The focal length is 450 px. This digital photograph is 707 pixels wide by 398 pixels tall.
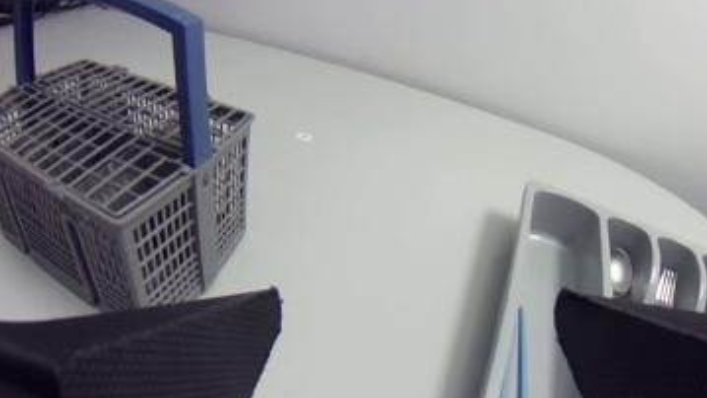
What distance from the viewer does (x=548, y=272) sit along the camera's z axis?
414 mm

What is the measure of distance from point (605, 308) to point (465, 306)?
307mm

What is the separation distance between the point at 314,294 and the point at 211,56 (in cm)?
52.9

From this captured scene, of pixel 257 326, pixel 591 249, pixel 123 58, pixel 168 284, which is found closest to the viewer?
pixel 257 326

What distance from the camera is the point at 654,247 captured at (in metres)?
0.381

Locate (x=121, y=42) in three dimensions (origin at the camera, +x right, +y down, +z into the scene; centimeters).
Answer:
(-44.7, -28.4, 72.6)

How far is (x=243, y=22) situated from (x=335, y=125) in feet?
1.242

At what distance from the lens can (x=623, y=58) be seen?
60.0 centimetres

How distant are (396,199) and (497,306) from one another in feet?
0.530

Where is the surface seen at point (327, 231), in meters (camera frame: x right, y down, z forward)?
(-0.024, 0.030, 0.419)

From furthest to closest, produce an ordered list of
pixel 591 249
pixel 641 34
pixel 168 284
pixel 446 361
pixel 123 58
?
pixel 123 58 → pixel 641 34 → pixel 591 249 → pixel 446 361 → pixel 168 284

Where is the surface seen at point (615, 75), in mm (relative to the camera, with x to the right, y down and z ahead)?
(421, -202, 620)

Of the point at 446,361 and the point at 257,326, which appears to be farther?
the point at 446,361

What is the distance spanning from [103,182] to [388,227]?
27.6 centimetres

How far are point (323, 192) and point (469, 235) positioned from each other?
15.7 centimetres

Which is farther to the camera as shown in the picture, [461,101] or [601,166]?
[461,101]

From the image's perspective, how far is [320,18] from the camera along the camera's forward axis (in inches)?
29.49

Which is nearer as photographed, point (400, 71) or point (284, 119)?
point (284, 119)

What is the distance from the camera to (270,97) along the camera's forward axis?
2.054ft

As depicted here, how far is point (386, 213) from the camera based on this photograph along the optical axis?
17.90 inches

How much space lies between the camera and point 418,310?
0.358 metres

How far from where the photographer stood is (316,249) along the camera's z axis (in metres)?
0.399

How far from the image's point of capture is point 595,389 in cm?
7.4
